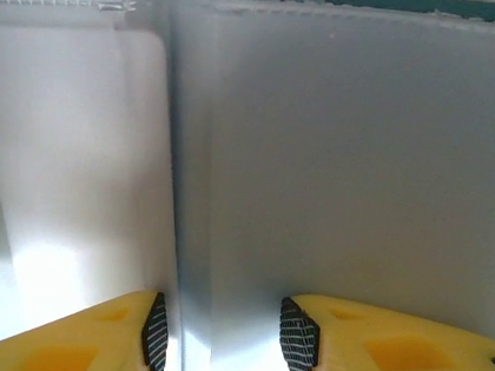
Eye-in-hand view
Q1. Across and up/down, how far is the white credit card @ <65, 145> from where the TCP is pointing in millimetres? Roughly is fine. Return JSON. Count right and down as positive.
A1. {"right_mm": -30, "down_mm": -35}

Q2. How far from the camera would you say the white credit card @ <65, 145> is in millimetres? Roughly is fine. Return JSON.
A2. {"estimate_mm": 83}

